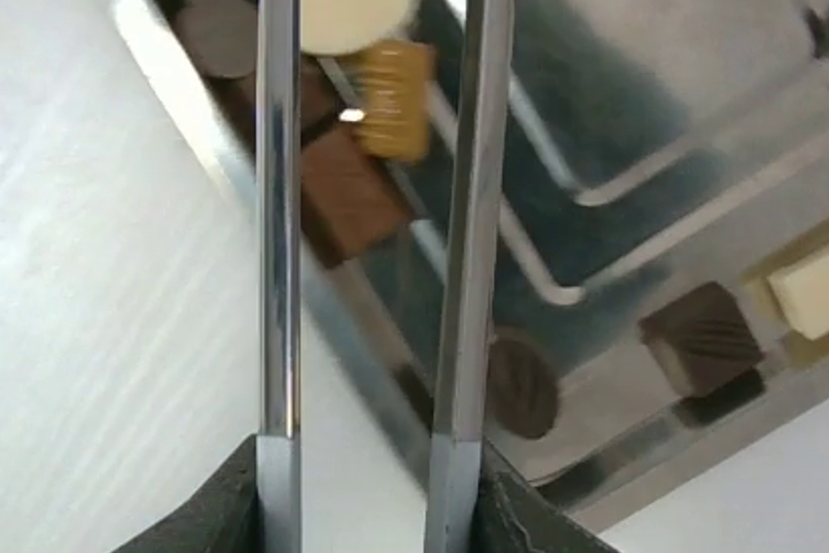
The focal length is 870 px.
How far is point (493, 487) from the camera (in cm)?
11.5
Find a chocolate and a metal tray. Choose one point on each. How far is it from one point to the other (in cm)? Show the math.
Chocolate: pixel (698, 338), depth ~ 25.2 cm
Metal tray: pixel (692, 132), depth ~ 26.0 cm
Difference across the image ~ 6.2 cm
Depth difference = 26.0 - 25.2 = 0.8 cm
Straight-line distance = sqrt(difference across the image**2 + depth difference**2) = sqrt(6.2**2 + 0.8**2) = 6.3 cm
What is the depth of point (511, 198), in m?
0.262
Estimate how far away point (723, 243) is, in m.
0.266
